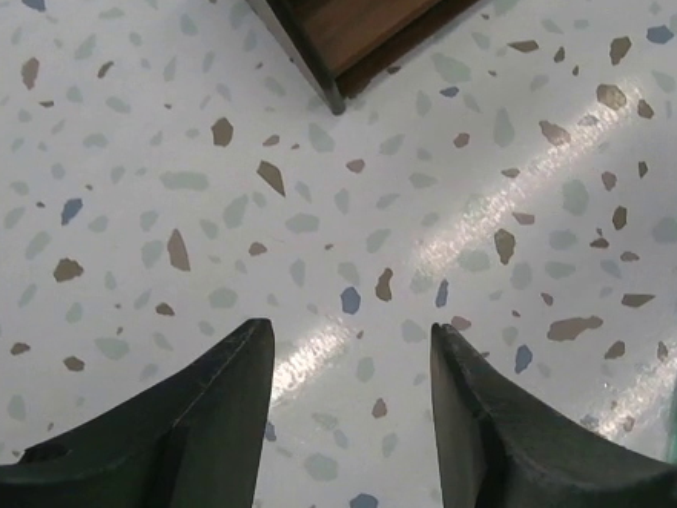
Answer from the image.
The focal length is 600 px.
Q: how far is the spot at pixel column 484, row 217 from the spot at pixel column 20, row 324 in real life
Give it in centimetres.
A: Roughly 29.7 cm.
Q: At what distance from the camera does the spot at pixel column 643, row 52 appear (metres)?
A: About 0.344 m from the camera.
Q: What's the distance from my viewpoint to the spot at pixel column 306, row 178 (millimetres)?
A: Somewhere near 371 mm.
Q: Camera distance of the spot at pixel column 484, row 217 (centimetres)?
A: Looks like 34.9 cm.
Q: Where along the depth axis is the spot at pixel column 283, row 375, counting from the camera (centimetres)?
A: Approximately 35.8 cm.
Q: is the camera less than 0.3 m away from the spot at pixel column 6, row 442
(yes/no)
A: No
